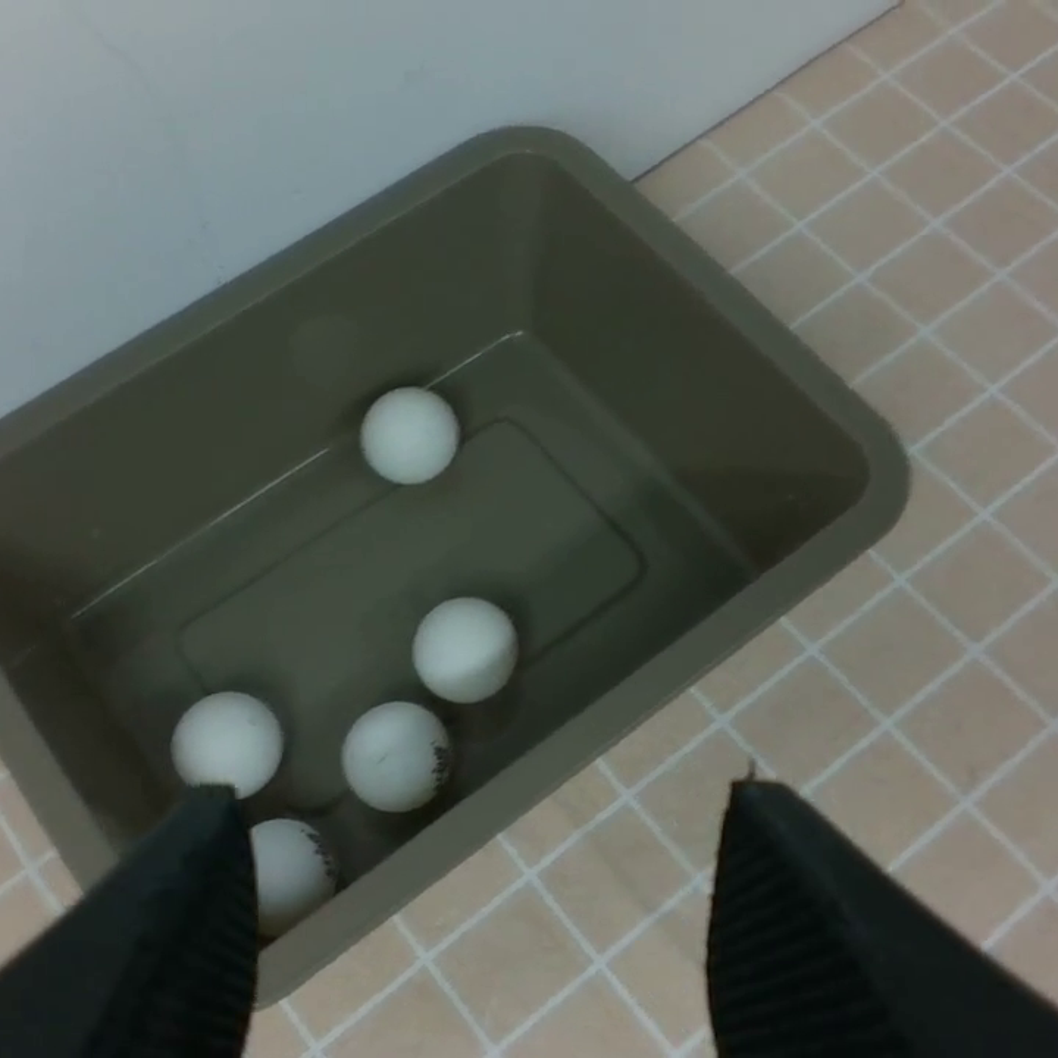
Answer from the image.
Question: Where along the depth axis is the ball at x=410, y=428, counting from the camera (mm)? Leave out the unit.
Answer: 536

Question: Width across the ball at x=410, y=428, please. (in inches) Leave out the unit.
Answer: 1.5

